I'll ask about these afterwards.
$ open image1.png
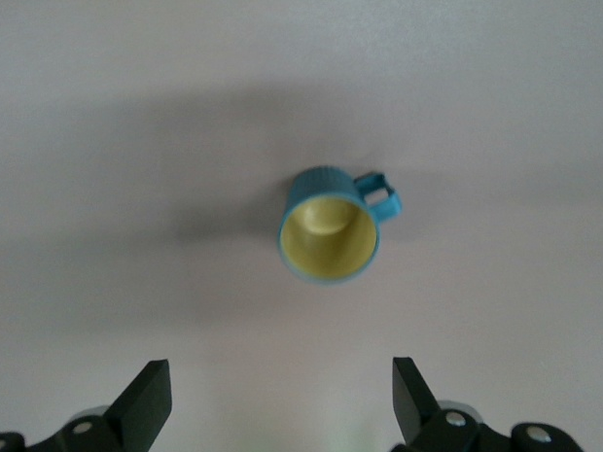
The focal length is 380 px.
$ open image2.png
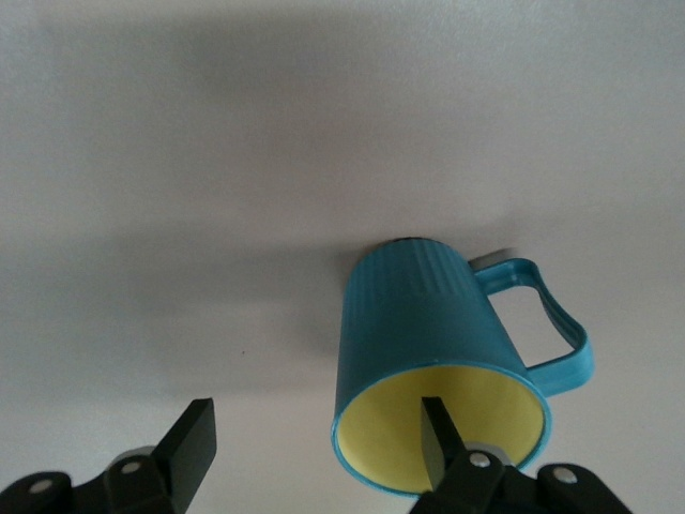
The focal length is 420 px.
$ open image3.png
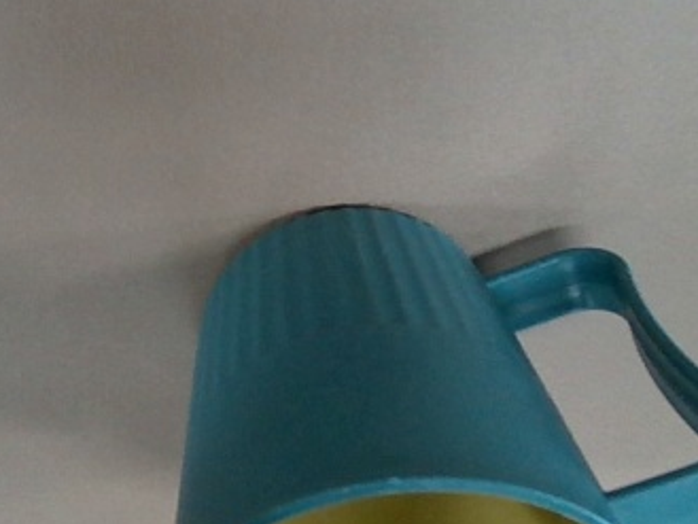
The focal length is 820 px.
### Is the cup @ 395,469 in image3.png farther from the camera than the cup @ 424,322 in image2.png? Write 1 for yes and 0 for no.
0

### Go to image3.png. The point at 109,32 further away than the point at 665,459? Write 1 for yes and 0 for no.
0

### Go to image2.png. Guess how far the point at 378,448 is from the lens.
0.180 metres.

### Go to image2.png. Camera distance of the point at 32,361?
0.270 metres.

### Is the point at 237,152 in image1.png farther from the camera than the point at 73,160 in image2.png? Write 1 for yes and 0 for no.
1

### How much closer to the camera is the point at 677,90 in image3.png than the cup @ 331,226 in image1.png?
0.206 metres.

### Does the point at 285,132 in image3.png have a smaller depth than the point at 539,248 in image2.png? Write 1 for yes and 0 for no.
1

